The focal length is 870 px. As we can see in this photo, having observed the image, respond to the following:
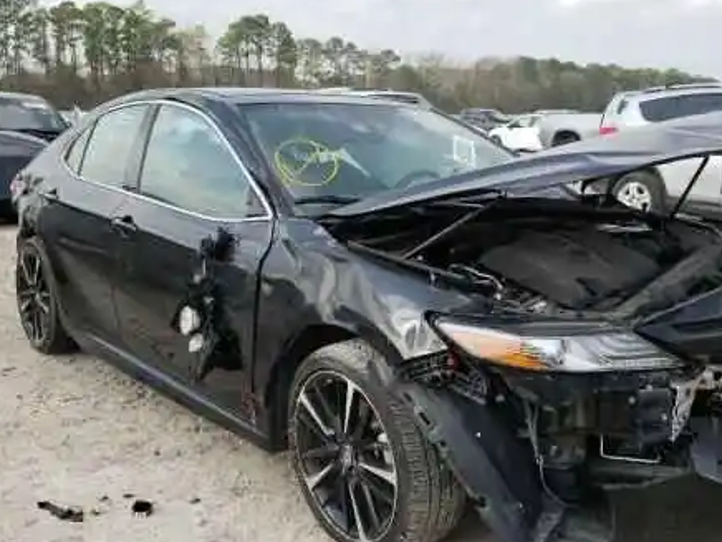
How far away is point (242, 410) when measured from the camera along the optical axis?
11.1 feet

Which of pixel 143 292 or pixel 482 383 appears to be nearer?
pixel 482 383

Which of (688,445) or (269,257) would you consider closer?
(688,445)

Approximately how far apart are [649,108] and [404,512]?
9065 mm

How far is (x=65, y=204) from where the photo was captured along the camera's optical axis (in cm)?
458

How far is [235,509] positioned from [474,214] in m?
1.45

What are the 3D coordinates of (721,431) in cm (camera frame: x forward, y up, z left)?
(271, -51, -114)

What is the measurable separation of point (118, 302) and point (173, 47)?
172ft

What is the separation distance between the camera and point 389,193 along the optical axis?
3169 millimetres

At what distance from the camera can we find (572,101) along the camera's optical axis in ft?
138

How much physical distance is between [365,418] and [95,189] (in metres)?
2.21

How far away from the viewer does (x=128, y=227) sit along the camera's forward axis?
12.9 feet

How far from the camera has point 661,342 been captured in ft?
7.85

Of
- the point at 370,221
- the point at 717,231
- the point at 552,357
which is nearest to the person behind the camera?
the point at 552,357

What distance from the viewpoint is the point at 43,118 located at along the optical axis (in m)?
12.2

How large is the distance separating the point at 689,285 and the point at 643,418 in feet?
2.29

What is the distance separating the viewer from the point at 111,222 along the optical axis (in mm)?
4082

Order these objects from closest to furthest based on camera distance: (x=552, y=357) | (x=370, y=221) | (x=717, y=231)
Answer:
1. (x=552, y=357)
2. (x=370, y=221)
3. (x=717, y=231)

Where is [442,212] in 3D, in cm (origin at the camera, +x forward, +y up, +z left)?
(312, 21, -30)

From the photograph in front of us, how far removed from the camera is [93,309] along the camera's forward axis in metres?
4.36

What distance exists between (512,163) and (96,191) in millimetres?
2306

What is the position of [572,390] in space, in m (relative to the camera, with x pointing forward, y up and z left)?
(2.35, -0.33, -0.58)

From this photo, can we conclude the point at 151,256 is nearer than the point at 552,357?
No
